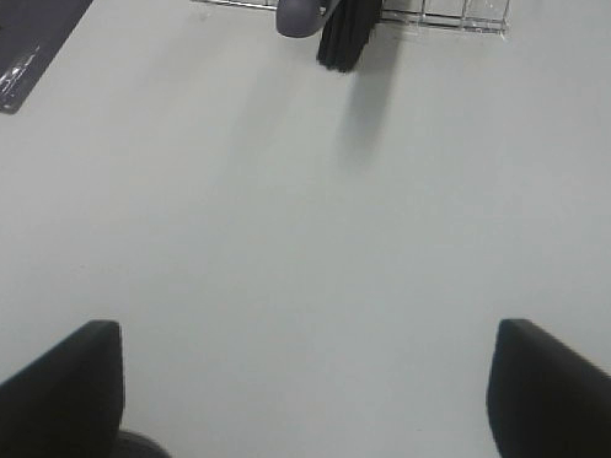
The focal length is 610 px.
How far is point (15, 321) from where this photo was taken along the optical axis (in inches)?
15.27

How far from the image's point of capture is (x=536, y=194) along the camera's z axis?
44.4cm

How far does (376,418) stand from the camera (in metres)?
0.350

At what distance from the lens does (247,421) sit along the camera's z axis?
350 millimetres

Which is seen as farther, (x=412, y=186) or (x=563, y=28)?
(x=563, y=28)

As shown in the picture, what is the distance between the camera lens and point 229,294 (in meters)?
0.397

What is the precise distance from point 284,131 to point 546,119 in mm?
209

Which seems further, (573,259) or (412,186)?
(412,186)

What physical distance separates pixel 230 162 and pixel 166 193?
5.3 centimetres

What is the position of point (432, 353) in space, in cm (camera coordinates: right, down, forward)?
(7.6, 7.4, 37.3)

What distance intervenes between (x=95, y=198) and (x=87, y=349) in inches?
14.29

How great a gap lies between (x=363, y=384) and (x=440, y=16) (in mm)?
367

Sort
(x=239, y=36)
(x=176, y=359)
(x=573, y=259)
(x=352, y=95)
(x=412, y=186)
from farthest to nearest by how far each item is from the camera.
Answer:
(x=239, y=36)
(x=352, y=95)
(x=412, y=186)
(x=573, y=259)
(x=176, y=359)

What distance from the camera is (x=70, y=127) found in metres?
0.487

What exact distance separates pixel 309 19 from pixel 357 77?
17.5cm

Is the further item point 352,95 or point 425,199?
point 352,95

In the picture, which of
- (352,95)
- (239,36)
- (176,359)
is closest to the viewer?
(176,359)

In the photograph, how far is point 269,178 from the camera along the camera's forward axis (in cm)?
45.4

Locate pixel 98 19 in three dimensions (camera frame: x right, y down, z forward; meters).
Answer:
(-0.193, -0.197, 0.572)

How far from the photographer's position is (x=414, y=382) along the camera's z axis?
0.362 meters

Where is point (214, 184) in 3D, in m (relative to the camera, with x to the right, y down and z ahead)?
(-0.067, -0.033, 0.451)

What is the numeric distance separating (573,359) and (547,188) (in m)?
0.376

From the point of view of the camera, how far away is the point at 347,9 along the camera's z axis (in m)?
0.499
